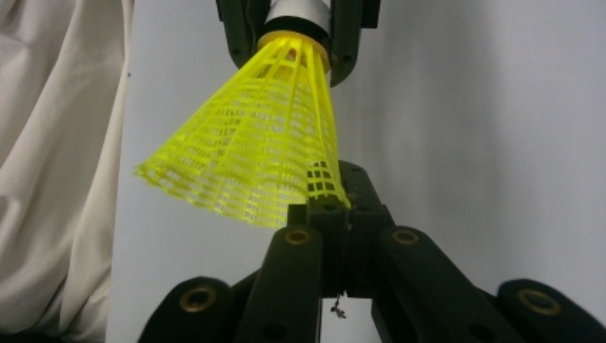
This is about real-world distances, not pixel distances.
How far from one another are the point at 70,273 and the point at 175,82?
161mm

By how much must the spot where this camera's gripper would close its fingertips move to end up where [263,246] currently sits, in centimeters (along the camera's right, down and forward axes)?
(-3.2, 3.9, 7.5)

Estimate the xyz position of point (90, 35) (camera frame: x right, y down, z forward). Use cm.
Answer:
(-15.3, -9.8, 22.2)

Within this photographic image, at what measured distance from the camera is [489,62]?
187 millimetres

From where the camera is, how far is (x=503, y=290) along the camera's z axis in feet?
0.183

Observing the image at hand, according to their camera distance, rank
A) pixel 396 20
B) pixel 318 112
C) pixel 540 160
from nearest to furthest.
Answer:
1. pixel 318 112
2. pixel 540 160
3. pixel 396 20

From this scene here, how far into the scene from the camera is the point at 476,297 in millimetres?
52

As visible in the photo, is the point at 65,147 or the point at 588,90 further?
the point at 65,147

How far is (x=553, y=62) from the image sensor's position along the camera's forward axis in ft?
0.602

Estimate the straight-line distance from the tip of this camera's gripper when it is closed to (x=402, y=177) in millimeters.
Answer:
87

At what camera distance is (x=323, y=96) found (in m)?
0.084

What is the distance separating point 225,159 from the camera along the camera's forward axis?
0.248 ft

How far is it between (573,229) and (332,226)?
171 millimetres

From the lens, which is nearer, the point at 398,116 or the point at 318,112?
the point at 318,112

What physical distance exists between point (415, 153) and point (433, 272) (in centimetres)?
13.6

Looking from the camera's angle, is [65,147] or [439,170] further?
[65,147]

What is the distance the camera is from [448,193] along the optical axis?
0.180m

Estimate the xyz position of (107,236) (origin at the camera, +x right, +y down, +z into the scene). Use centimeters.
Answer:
(-14.3, 4.8, 22.7)

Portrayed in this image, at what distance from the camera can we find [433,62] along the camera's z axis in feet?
0.626

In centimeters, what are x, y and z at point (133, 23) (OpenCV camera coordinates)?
(-11.9, -10.4, 21.7)

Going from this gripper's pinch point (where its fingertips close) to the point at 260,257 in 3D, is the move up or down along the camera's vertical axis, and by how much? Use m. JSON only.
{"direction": "down", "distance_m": 0.045}

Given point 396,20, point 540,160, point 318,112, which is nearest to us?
point 318,112

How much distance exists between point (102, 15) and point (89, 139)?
0.097 m

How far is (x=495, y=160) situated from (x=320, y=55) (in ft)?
0.478

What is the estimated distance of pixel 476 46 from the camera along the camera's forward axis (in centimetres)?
18.9

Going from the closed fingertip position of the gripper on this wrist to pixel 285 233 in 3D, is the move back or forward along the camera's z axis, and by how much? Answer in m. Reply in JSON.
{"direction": "back", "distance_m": 0.040}

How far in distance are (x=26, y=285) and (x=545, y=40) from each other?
37.0 centimetres
